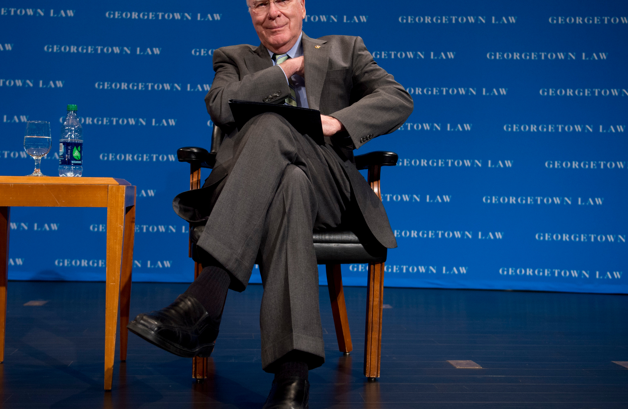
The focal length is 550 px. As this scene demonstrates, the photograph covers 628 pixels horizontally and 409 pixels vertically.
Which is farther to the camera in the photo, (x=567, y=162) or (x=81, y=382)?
(x=567, y=162)

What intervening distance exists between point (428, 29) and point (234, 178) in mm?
2798

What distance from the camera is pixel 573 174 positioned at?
357 cm

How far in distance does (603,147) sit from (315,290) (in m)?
3.07

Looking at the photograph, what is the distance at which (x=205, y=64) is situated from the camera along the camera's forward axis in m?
3.49

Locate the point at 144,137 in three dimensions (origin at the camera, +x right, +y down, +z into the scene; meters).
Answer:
(-1.09, -0.43, 3.44)

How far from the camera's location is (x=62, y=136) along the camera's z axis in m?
1.57

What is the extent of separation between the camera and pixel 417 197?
3.56 m

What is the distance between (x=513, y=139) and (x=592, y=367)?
2066mm

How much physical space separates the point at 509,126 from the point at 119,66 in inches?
99.5

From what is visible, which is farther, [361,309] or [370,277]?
[361,309]

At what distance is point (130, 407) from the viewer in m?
1.26

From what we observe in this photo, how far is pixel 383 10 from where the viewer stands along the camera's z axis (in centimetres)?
358

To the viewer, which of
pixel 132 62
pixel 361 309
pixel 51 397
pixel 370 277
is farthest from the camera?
pixel 132 62

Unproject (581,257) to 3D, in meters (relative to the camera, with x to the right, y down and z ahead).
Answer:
(1.66, 0.33, 3.56)

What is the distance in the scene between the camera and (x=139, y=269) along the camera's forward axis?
341 cm

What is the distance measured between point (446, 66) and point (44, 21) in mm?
2590

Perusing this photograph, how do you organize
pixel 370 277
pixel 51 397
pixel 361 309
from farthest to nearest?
pixel 361 309
pixel 370 277
pixel 51 397

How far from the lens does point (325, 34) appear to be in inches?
139

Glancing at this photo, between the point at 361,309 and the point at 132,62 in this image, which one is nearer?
the point at 361,309

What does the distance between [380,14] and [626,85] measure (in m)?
1.63

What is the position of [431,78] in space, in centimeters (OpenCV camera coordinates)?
(75, -82, 358)

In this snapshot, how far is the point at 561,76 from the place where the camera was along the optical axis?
11.8 feet
